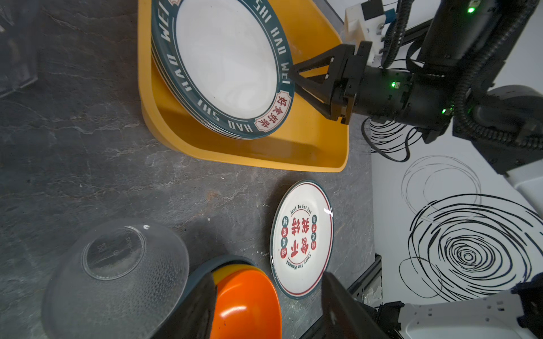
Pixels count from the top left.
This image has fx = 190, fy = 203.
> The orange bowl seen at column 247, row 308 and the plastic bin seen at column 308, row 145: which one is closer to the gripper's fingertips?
The orange bowl
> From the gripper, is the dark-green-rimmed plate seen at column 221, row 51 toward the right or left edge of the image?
Left
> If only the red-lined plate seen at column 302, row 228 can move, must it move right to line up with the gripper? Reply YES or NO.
NO
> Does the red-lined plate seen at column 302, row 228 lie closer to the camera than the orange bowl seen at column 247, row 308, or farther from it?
Farther
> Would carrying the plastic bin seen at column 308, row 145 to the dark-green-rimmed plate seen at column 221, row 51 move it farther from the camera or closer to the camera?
Closer
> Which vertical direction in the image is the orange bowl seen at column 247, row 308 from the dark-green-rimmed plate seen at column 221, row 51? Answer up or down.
Down
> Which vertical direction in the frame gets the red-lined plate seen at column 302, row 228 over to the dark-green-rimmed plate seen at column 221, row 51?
Up
